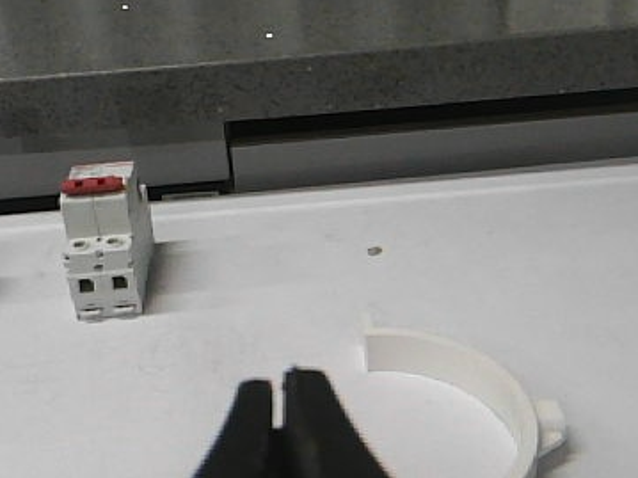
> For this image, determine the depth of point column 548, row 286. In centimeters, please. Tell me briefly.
Relative to the camera, point column 548, row 286 sits at a depth of 46.8 cm.
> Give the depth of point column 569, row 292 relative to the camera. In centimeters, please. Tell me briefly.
The range from the camera to point column 569, row 292 is 46.3 cm.
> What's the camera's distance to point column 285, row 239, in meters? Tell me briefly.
Point column 285, row 239 sits 0.531 m from the camera.
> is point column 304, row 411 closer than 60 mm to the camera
no
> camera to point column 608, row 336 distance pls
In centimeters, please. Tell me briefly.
The camera sees point column 608, row 336 at a depth of 42.8 cm.
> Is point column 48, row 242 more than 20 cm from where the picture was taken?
yes
